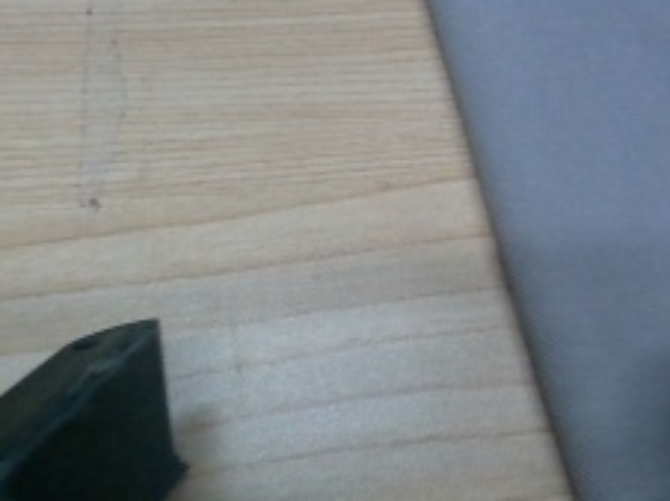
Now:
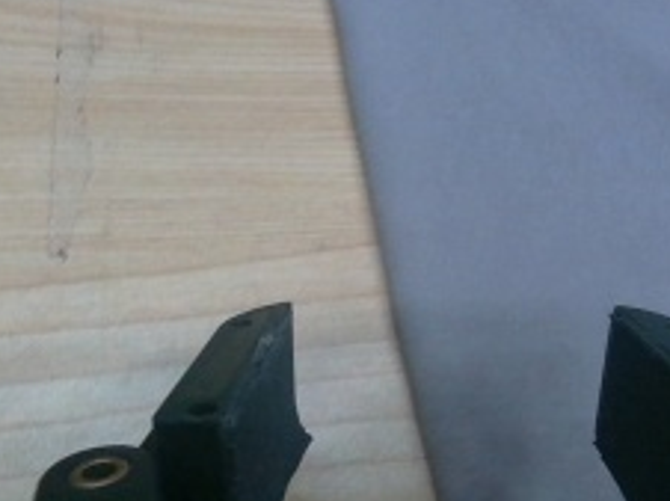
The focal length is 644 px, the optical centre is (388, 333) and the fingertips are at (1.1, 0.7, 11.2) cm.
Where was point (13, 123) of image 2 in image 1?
[42, 61]
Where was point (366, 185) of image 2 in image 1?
[449, 112]
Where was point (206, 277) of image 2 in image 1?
[254, 224]
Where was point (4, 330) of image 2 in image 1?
[32, 290]
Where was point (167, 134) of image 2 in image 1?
[209, 65]
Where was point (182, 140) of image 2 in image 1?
[226, 71]
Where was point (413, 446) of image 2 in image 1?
[522, 416]
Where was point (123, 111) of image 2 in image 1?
[160, 41]
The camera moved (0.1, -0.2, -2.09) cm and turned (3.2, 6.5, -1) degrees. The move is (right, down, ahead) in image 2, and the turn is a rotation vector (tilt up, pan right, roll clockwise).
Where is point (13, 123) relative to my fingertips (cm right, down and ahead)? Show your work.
Same point in image 1: (42, 61)
Lens distortion: small
Without the rotation = (42, 61) rotated by (-3.2, -6.5, 1) degrees = (-44, 78)
Shift in x = -44 - 13 = -57 px
Pixels from centre = -44 - 388 = -432 px
Depth = (focal length × move right - pixels from centre × move ahead) / shift = (644 × 0.1 - (-432) × (-2.09)) / (-57) = (64.4 - 902.88) / (-57) = -838.48 / (-57) = 14.7 cm
Right of the camera ≈ -8.7 cm
Down from the camera ≈ -4.9 cm
Offset = (right, down, depth) - fingertips = (-8.7, -4.9, 14.7) - (1.1, 0.7, 11.2) = (-9.8, -5.6, 3.5) cm
Between the fingers? no
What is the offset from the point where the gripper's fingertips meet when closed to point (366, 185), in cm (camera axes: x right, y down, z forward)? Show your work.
Same point in image 1: (449, 112)
Lens distortion: small
Without the rotation = (449, 112) rotated by (-3.2, -6.5, 1) degrees = (379, 153)
Shift in y = 153 - 185 = -32 px
Pixels from centre = 153 - 333 = -180 px
Depth = (focal length × move down - pixels from centre × move ahead) / shift = (644 × (-0.2) - (-180) × (-2.09)) / (-32) = (-128.8 - 376.2) / (-32) = -505 / (-32) = 15.8 cm
Right of the camera = (x - centre x) × depth / focal length = (366 - 388) × 15.8 / 644 = -0.5 cm
Down from the camera = (y - centre y) × depth / focal length = (185 - 333) × 15.8 / 644 = -3.6 cm
Offset = (right, down, depth) - fingertips = (-0.5, -3.6, 15.8) - (1.1, 0.7, 11.2) = (-1.6, -4.3, 4.6) cm
Between the fingers? no
